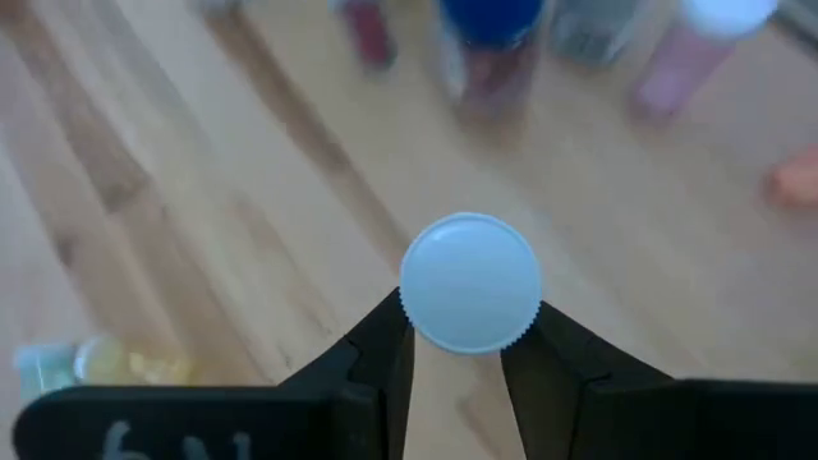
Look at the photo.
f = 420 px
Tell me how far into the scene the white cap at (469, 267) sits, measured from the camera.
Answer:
0.08 m
